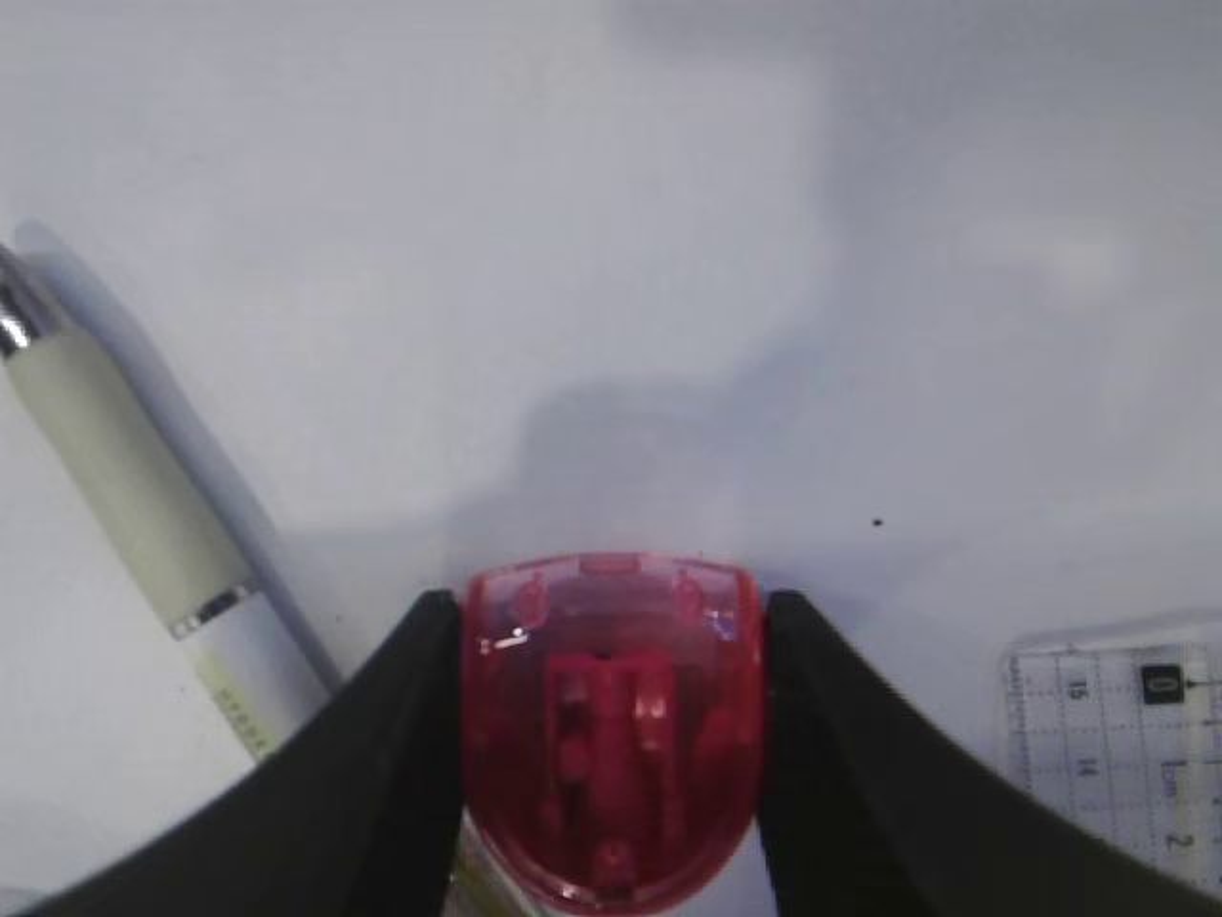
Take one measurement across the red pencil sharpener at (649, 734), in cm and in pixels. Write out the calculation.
Actual size ≈ 3.4 cm
Endpoints: (463, 734), (762, 734)
Apparent size = 762 - 463 = 299 px
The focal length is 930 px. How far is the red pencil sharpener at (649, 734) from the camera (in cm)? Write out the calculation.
Distance from the camera = focal length * actual size / apparent size = 930 * 3.4 / 299 = 10.6 cm
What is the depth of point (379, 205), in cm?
12.3
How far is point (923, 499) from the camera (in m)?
0.124
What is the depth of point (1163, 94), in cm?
12.2
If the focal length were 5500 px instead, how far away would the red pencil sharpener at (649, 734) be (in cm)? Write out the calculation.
Distance from the camera = focal length * actual size / apparent size = 5500 * 3.4 / 299 = 62.5 cm
